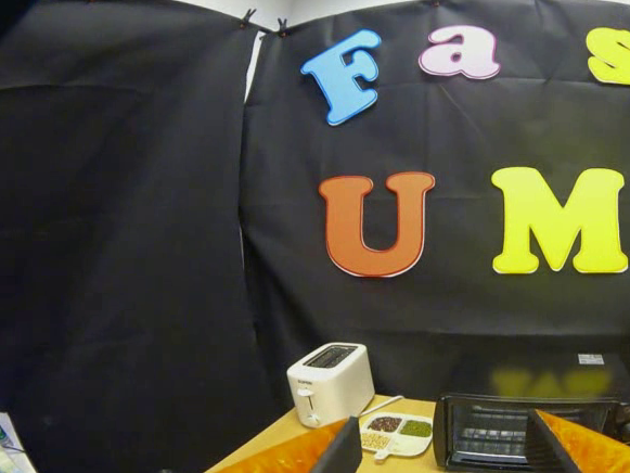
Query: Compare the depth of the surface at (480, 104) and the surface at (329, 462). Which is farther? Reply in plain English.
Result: The farther one is the surface at (480, 104).
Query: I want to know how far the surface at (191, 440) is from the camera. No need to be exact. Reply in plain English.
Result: I'd say 76 cm.
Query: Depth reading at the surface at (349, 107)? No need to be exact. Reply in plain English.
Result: 91 cm, roughly.
